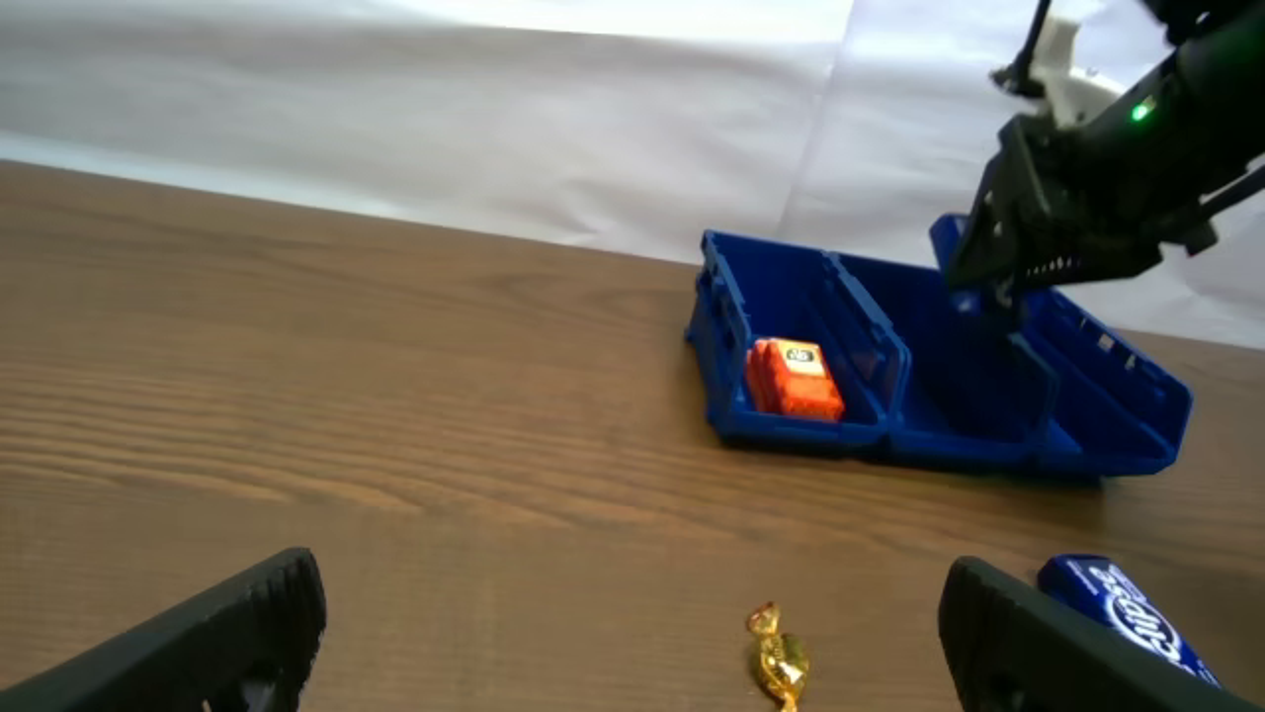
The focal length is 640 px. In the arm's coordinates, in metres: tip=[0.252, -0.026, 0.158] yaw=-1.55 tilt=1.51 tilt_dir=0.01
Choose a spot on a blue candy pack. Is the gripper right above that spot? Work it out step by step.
Blue candy pack: at (1082, 580)
Where the gripper would land: below the image
Offset right in the image ≈ 0.254 m
Offset up in the image ≈ 0.170 m
Image right, in the arm's axes = (cos(yaw), sin(yaw)) = (cos(-1.55), sin(-1.55)) = (0.021, -1.000)
Image up, in the arm's axes = (-sin(yaw), cos(yaw)) = (1.000, 0.021)
Move = offset right × image right + offset up × image up = 0.254 × (0.021, -1.000) + 0.170 × (1.000, 0.021) = (0.175, -0.250) m
Goal = tip + move = (0.252, -0.026) + (0.175, -0.250) = (0.427, -0.276) m
Distance to move = √(0.175² + (-0.250)²) = 0.305 m
Lined up (within 0.02 m)? 0.305 ≥ 0.02, so no
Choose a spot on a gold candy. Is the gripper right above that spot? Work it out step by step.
Gold candy: at (779, 661)
Where the gripper would land: below the image
Offset right in the image ≈ 0.092 m
Offset up in the image ≈ 0.106 m
Image right, in the arm's axes = (cos(yaw), sin(yaw)) = (cos(-1.55), sin(-1.55)) = (0.021, -1.000)
Image up, in the arm's axes = (-sin(yaw), cos(yaw)) = (1.000, 0.021)
Move = offset right × image right + offset up × image up = 0.092 × (0.021, -1.000) + 0.106 × (1.000, 0.021) = (0.108, -0.090) m
Goal = tip + move = (0.252, -0.026) + (0.108, -0.090) = (0.360, -0.116) m
Distance to move = √(0.108² + (-0.090)²) = 0.141 m
Lined up (within 0.02 m)? 0.141 ≥ 0.02, so no
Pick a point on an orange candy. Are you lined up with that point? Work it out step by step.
Orange candy: at (787, 376)
Where the gripper would land: below the image
Offset right in the image ≈ 0.110 m
Offset up in the image ≈ 0.276 m
Image right, in the arm's axes = (cos(yaw), sin(yaw)) = (cos(-1.55), sin(-1.55)) = (0.021, -1.000)
Image up, in the arm's axes = (-sin(yaw), cos(yaw)) = (1.000, 0.021)
Move = offset right × image right + offset up × image up = 0.110 × (0.021, -1.000) + 0.276 × (1.000, 0.021) = (0.278, -0.104) m
Goal = tip + move = (0.252, -0.026) + (0.278, -0.104) = (0.530, -0.130) m
Distance to move = √(0.278² + (-0.104)²) = 0.297 m
Lined up (within 0.02 m)? 0.297 ≥ 0.02, so no
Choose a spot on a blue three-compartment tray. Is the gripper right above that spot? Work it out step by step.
Blue three-compartment tray: at (1048, 402)
Where the gripper would land: below the image
Offset right in the image ≈ 0.268 m
Offset up in the image ≈ 0.273 m
Image right, in the arm's axes = (cos(yaw), sin(yaw)) = (cos(-1.55), sin(-1.55)) = (0.021, -1.000)
Image up, in the arm's axes = (-sin(yaw), cos(yaw)) = (1.000, 0.021)
Move = offset right × image right + offset up × image up = 0.268 × (0.021, -1.000) + 0.273 × (1.000, 0.021) = (0.279, -0.262) m
Goal = tip + move = (0.252, -0.026) + (0.279, -0.262) = (0.531, -0.288) m
Distance to move = √(0.279² + (-0.262)²) = 0.383 m
Lined up (within 0.02 m)? 0.383 ≥ 0.02, so no
